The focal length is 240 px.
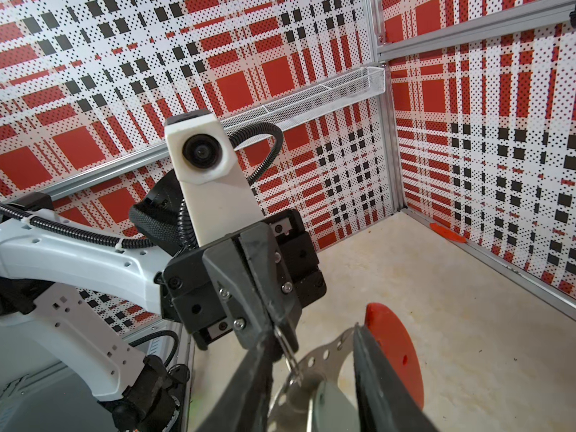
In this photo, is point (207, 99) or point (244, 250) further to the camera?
point (207, 99)

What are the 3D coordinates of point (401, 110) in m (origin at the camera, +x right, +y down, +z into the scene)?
(0.331, -0.285, 0.670)

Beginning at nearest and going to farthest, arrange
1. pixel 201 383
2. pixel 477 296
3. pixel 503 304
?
1. pixel 503 304
2. pixel 477 296
3. pixel 201 383

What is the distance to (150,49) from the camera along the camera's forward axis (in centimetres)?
55.3

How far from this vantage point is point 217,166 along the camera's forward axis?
0.154 metres

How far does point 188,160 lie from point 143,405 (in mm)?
454

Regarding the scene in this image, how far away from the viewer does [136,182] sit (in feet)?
2.116

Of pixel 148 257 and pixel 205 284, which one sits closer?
pixel 205 284

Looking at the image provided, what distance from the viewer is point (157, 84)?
579 millimetres

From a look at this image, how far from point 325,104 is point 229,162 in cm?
53.5

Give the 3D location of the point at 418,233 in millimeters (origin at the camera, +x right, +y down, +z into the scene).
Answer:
(386, 48, 682)

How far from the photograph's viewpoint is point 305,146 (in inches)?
27.92

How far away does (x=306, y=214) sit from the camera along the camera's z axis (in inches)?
31.35

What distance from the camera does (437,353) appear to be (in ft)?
1.396

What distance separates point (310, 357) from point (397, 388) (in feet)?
0.179

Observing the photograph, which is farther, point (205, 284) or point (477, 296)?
point (477, 296)

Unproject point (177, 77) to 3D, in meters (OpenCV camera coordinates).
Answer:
(-0.251, -0.298, 0.581)

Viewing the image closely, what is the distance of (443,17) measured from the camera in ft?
1.478

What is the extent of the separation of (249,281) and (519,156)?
22.28 inches

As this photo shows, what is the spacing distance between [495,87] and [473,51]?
0.252 feet

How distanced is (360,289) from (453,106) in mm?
456

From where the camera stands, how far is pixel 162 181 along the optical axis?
23.3cm

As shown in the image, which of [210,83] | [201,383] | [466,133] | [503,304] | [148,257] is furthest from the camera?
[210,83]
